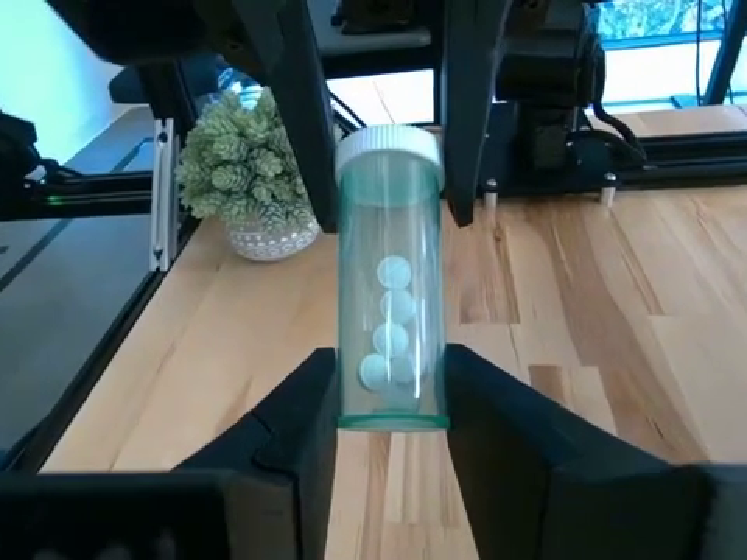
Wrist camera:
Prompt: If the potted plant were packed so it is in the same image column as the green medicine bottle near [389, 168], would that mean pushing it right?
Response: yes

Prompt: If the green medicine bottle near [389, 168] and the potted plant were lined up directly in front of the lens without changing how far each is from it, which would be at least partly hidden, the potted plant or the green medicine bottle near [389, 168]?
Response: the potted plant

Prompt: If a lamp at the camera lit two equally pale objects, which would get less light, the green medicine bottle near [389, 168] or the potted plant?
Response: the potted plant

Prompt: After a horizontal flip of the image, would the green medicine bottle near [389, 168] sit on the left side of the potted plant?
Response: yes

